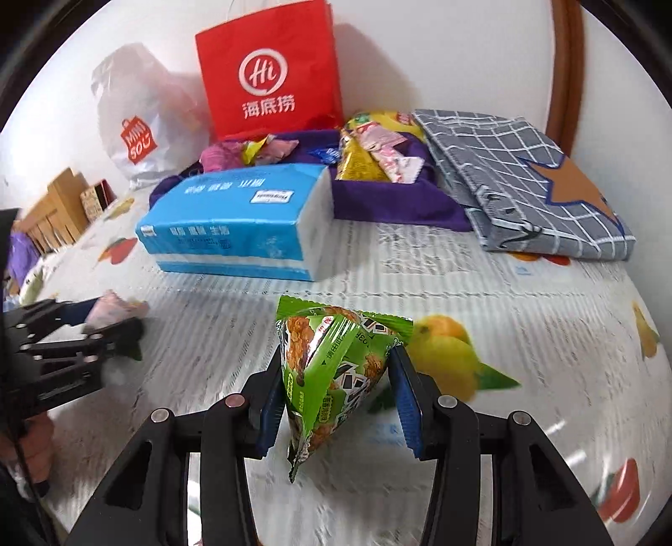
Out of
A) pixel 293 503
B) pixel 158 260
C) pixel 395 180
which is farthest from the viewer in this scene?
pixel 395 180

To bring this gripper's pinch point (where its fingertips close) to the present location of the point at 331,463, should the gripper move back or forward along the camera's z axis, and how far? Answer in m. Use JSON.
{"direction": "back", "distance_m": 0.031}

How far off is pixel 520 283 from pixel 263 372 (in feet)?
0.621

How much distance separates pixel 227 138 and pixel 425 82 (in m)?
0.387

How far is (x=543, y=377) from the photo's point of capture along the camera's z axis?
0.115 meters

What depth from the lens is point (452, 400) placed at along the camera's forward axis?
0.244 ft

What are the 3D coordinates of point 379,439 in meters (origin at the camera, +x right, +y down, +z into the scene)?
(0.018, 0.072, 0.105)

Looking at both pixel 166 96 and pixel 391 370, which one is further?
pixel 166 96

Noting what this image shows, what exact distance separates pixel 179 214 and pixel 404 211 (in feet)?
0.610

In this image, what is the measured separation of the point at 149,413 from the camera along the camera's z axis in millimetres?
113

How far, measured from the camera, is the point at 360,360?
0.303 ft

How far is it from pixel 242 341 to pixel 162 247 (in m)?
0.112

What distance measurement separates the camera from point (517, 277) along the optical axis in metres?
0.174

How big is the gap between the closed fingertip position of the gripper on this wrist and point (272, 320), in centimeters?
5.9

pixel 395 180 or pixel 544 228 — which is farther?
pixel 395 180

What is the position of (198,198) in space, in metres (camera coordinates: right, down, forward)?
(-0.109, -0.067, 0.169)

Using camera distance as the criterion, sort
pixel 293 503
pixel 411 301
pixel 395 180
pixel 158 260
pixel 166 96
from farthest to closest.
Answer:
pixel 166 96 > pixel 395 180 > pixel 158 260 > pixel 411 301 > pixel 293 503

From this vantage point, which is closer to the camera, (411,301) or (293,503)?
(293,503)

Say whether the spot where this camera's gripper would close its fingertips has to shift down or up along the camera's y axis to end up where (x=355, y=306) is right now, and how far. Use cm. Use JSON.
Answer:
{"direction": "up", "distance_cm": 2.3}

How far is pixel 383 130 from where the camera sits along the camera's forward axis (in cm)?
28.9

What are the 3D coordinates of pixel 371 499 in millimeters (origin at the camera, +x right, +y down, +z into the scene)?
(13, 96, 87)

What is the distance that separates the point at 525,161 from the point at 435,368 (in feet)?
1.180

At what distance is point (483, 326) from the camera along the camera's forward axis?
14.8 centimetres

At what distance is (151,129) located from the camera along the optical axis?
312 millimetres

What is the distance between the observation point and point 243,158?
27.0cm

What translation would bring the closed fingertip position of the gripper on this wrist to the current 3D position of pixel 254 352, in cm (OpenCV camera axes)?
(-5.3, 0.4, 1.8)

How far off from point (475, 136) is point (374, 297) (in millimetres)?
356
